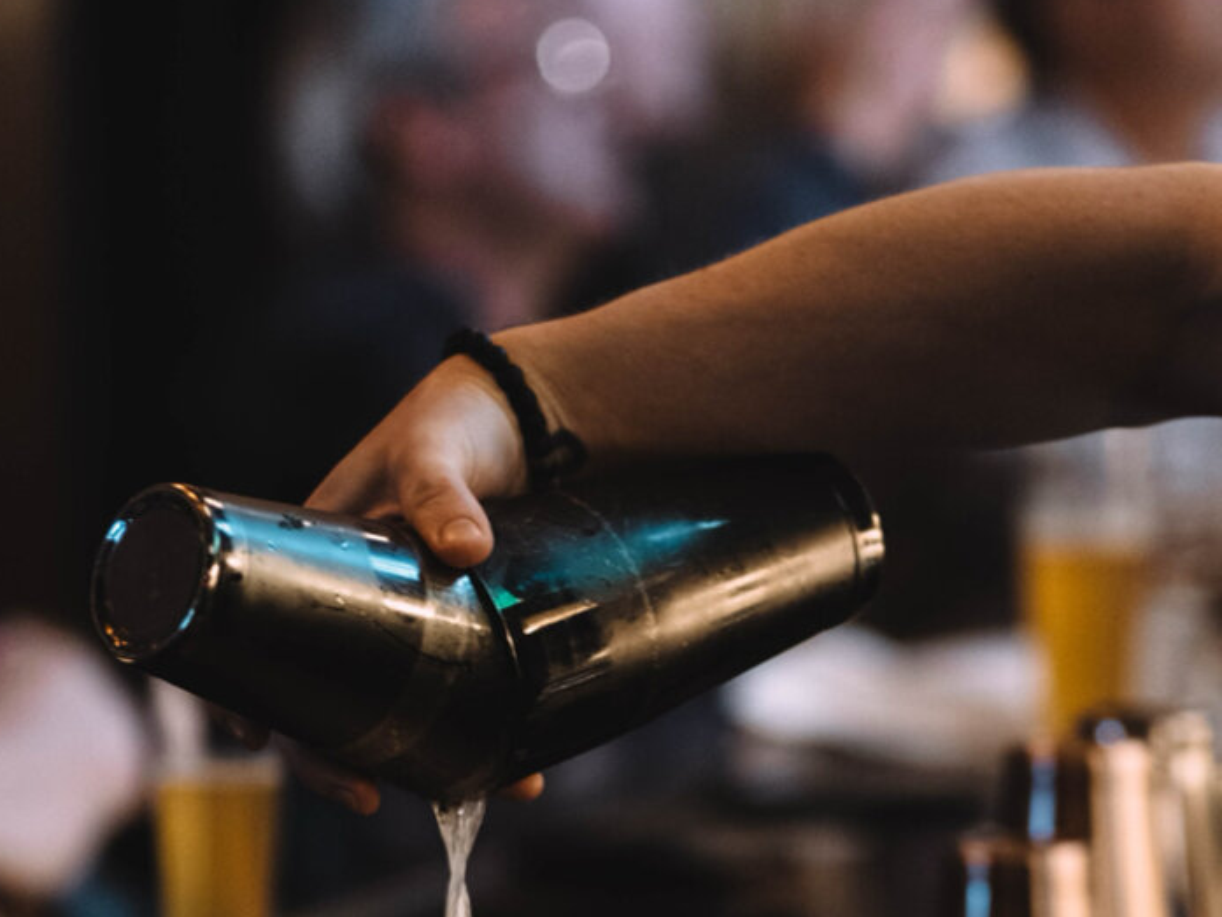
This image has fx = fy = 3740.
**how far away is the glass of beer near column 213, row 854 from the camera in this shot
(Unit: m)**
The glass of beer near column 213, row 854 has a depth from the camera of 1.80 meters.

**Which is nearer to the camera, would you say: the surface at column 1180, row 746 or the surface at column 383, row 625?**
Comparing the surface at column 1180, row 746 with the surface at column 383, row 625, the nearer to the camera is the surface at column 383, row 625.

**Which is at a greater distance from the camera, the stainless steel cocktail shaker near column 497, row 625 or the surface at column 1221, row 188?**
Ranking the stainless steel cocktail shaker near column 497, row 625 and the surface at column 1221, row 188 by depth, the farther comes out as the surface at column 1221, row 188.

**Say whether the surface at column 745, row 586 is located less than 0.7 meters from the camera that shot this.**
no

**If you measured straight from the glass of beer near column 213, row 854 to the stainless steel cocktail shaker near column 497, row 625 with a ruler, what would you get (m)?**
A straight line from the glass of beer near column 213, row 854 to the stainless steel cocktail shaker near column 497, row 625 would be 0.61 meters long.

